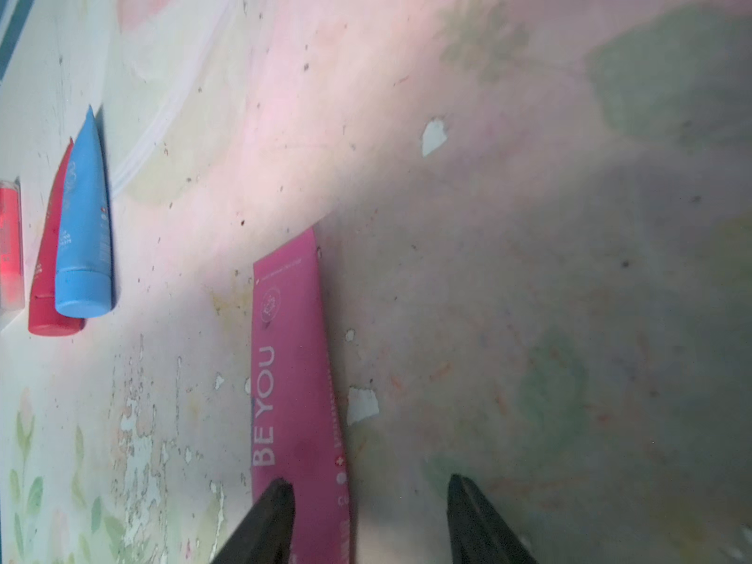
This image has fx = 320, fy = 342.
Where's the pink plastic toothpaste tube at [292, 388] relative to the claw, left or right? Reply in plain English. Left, I think.
Would moving the gripper 52 mm in its pointing direction leave it still before the pink plastic toothpaste tube at [292, 388]? Answer yes or no. no
